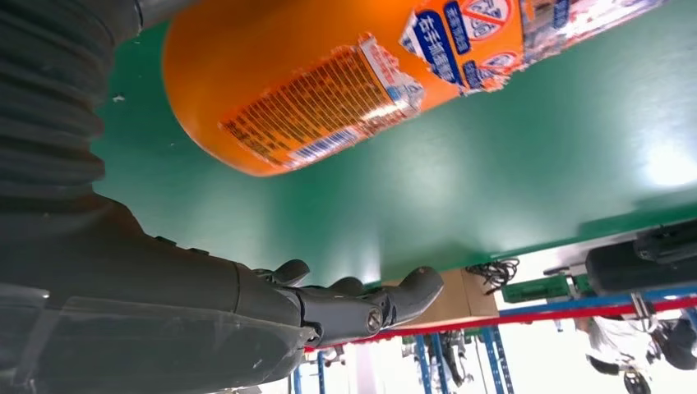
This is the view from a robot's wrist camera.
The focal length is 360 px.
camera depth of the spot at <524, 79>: 24 cm
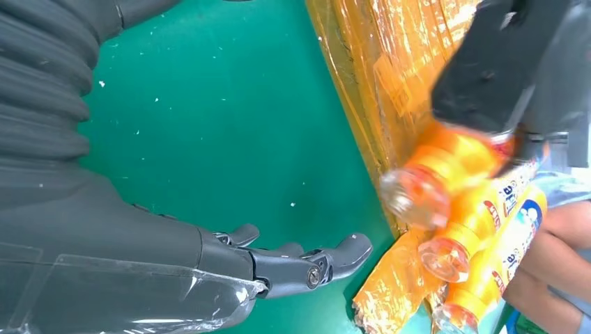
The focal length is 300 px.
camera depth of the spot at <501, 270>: 44 cm
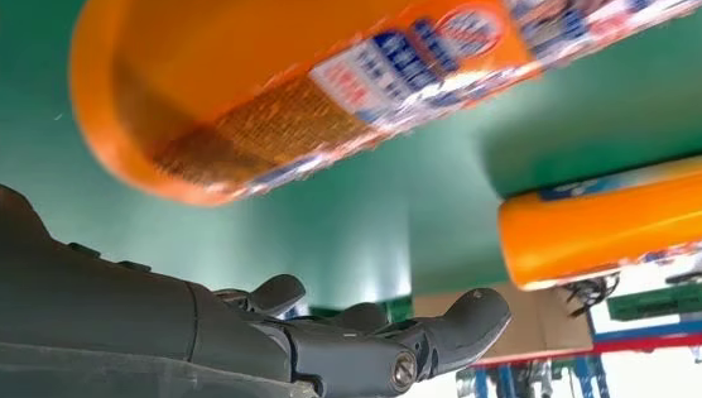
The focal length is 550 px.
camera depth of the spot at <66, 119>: 28 cm
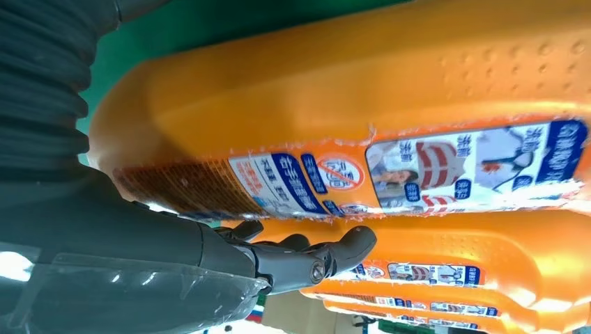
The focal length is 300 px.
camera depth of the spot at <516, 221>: 15 cm
